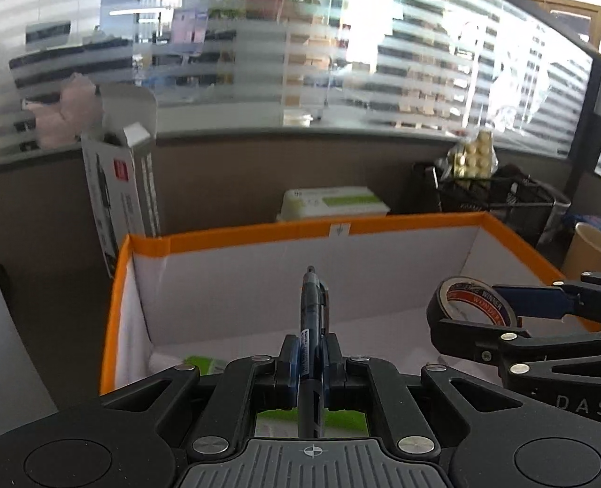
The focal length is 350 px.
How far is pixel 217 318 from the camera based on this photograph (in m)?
0.25

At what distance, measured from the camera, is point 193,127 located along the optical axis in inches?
11.60

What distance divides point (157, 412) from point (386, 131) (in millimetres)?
351

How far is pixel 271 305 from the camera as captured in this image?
10.21 inches

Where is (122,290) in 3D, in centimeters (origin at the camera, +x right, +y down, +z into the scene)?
(-9.7, 2.5, 17.2)

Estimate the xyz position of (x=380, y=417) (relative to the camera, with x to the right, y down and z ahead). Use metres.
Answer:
(0.017, 0.038, 0.068)

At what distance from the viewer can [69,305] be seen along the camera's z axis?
0.905 ft

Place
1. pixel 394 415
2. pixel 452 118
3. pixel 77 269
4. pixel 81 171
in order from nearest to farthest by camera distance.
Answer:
pixel 394 415 → pixel 81 171 → pixel 77 269 → pixel 452 118

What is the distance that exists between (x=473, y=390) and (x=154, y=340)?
0.24 m

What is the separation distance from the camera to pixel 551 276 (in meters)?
0.21

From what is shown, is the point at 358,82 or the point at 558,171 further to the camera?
the point at 558,171

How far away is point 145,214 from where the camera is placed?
0.24 meters

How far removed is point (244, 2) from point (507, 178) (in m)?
0.38

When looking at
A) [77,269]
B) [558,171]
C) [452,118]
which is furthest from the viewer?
[558,171]

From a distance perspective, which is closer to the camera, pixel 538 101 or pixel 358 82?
pixel 358 82

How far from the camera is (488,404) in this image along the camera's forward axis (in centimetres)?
7.0

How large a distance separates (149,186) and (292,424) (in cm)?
19.4

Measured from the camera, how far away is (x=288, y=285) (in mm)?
252

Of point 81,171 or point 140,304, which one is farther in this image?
point 81,171

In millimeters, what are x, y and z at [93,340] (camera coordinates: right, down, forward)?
(-175, 79, 250)

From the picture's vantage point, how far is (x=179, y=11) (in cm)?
23.1

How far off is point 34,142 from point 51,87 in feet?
0.17

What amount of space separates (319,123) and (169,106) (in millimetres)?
145
